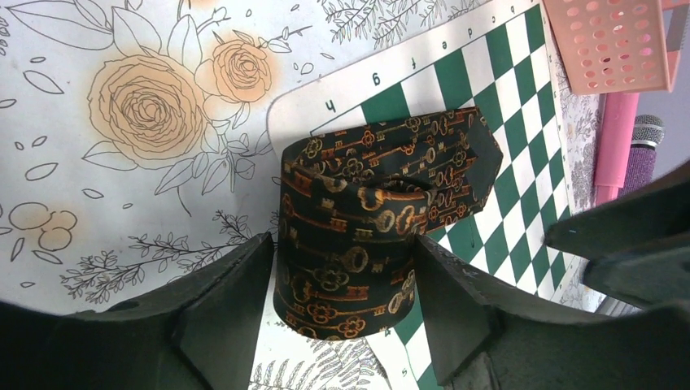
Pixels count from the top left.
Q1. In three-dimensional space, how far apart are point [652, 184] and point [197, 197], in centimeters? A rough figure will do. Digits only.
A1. 22

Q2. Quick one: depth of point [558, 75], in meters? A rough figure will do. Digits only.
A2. 0.37

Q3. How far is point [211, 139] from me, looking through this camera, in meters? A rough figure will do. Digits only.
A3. 0.14

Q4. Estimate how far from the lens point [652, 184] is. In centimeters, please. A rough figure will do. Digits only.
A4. 18

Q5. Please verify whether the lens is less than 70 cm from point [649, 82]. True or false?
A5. true

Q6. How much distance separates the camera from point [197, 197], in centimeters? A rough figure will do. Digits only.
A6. 14

